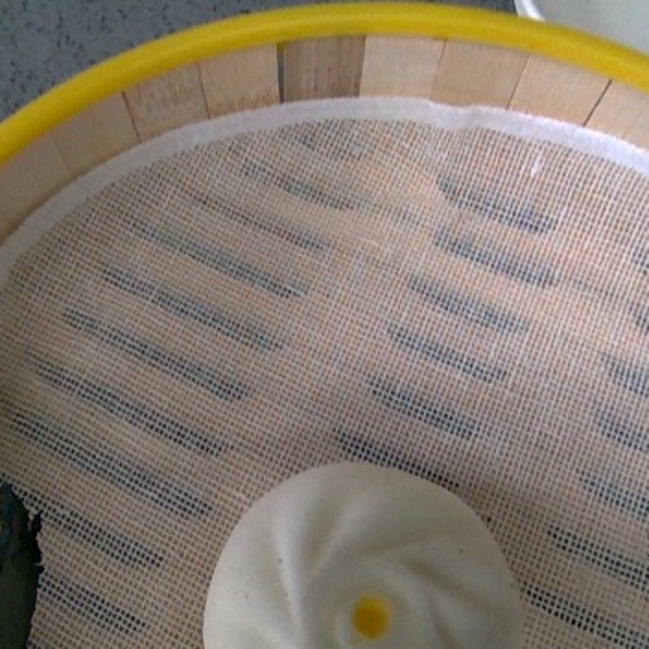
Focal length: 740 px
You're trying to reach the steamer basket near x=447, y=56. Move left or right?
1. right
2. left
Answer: 1.
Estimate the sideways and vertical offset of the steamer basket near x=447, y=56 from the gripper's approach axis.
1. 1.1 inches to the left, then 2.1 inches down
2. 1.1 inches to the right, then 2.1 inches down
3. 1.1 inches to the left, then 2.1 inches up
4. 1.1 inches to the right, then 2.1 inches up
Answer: 4.
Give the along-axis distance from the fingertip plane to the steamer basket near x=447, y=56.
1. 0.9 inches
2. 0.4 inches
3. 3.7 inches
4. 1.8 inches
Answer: 3.
